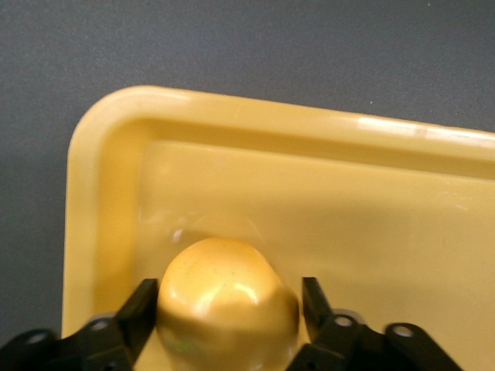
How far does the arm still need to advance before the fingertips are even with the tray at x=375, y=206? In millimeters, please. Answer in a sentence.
The remaining forward travel before the fingers are even with the tray at x=375, y=206 is 20mm.
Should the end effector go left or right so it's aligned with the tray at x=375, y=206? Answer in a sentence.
To grasp the tray at x=375, y=206, the jaws have to slide right.
